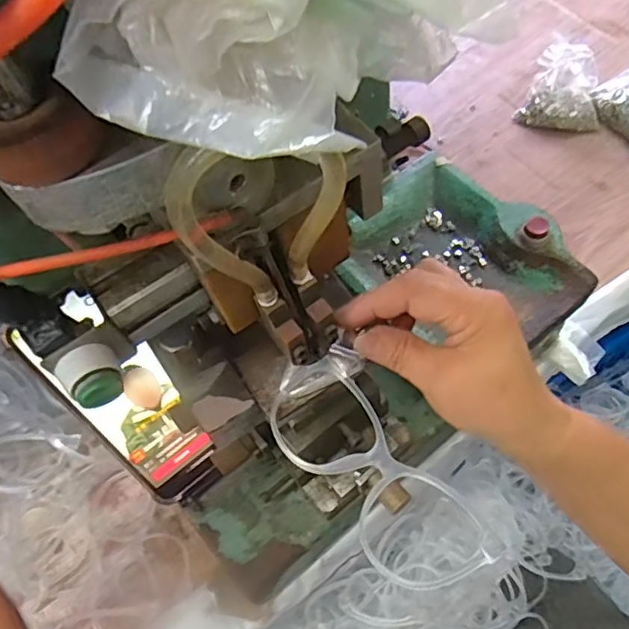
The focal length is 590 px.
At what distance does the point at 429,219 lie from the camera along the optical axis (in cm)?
50.5

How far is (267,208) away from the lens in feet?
0.767

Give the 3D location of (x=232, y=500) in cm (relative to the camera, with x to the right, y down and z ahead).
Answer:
(-5.9, 13.6, 42.7)

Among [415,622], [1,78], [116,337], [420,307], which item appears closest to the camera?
[1,78]

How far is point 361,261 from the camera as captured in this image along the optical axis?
0.488 metres

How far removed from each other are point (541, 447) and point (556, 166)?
1.313 feet

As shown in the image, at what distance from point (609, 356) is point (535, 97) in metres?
0.565

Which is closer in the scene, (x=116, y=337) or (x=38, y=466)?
(x=116, y=337)

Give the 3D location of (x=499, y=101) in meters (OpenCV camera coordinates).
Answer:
(0.205, -0.234, 0.646)

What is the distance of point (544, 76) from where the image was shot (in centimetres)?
59.9

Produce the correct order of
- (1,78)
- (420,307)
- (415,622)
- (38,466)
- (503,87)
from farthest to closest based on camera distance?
(503,87), (38,466), (415,622), (420,307), (1,78)

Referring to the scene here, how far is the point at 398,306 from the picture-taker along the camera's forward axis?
0.931 ft

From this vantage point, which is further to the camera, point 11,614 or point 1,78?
point 11,614

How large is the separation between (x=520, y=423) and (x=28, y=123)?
0.749 feet

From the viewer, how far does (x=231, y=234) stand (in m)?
0.231

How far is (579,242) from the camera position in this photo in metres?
0.548

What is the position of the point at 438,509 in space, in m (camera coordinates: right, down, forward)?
(0.121, 0.190, 0.551)

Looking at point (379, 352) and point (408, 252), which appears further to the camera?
point (408, 252)

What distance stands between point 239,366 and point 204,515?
0.162m

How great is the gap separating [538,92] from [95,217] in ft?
1.791

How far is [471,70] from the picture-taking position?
68.0cm

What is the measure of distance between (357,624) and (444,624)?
0.072m

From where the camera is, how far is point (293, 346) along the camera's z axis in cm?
27.8
